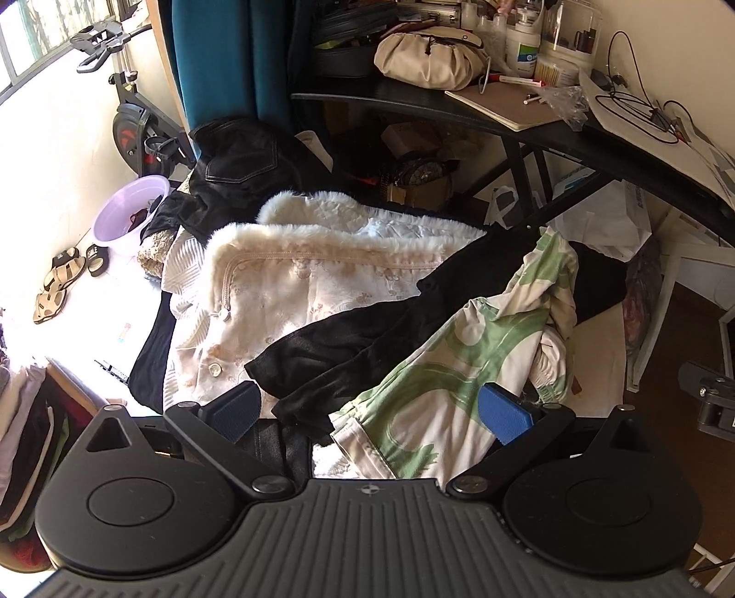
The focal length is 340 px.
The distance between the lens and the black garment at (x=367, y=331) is 46.3 cm.
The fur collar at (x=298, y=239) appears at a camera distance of 49.7 cm.
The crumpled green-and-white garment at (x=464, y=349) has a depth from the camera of 47.0 cm.
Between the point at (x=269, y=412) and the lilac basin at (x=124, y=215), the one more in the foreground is the point at (x=269, y=412).
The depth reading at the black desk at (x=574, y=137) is 48.4 cm.
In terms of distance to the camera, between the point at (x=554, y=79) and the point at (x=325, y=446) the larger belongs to the point at (x=554, y=79).
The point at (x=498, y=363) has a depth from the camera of 44.5 cm.
